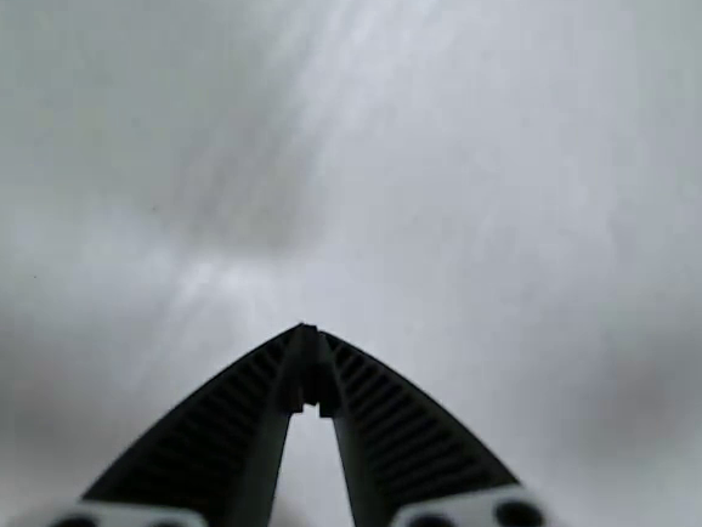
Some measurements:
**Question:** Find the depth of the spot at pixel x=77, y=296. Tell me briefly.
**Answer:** 14.4 cm from the camera.

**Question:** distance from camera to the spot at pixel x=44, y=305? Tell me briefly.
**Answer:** Approximately 14.4 cm.

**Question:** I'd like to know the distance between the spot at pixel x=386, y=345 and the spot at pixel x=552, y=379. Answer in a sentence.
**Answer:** It's about 4.8 cm.

